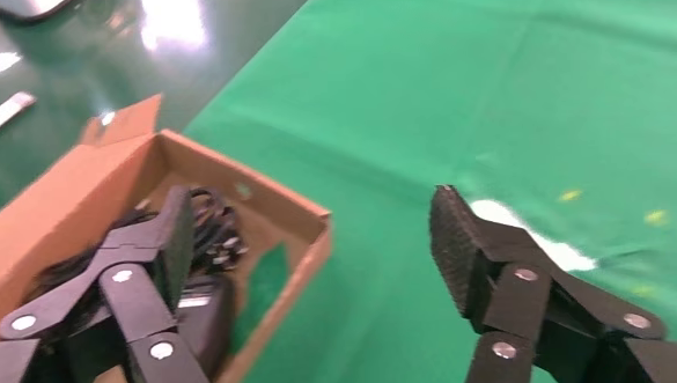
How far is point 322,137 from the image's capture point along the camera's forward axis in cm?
47.8

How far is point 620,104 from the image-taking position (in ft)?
1.64

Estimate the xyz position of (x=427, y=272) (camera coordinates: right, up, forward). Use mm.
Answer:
(67, -62, 398)

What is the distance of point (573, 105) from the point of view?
499 mm

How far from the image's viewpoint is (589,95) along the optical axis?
19.97 inches

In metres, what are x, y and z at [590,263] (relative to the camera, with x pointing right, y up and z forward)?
(0.190, -0.054, 0.404)

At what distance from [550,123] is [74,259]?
0.43m

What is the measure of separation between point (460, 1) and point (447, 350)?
411mm

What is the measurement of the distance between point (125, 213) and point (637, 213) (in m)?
0.42

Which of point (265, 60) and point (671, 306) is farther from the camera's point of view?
point (265, 60)

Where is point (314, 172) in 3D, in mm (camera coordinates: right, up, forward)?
(-23, 17, 454)

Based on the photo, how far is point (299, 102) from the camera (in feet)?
1.66

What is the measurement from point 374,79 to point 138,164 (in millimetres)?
252

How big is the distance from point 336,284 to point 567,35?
380 millimetres

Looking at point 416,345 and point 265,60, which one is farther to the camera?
point 265,60

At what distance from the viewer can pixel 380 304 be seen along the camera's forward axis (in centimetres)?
38.1

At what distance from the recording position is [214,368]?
0.33 metres

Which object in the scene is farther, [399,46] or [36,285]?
[399,46]

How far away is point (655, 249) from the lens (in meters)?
0.41

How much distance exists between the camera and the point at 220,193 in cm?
41.6

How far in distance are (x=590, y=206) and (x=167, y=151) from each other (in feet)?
1.18
